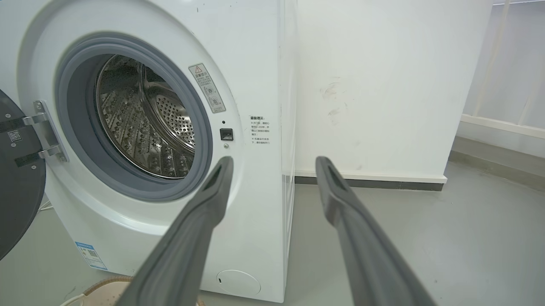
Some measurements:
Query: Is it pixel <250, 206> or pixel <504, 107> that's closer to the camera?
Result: Pixel <250, 206>
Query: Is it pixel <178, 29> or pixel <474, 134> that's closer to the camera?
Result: Pixel <178, 29>
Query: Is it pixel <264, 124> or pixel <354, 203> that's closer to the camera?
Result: Pixel <354, 203>
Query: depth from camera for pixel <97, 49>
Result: 13.6 in
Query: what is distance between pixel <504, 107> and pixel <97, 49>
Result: 73.2 in
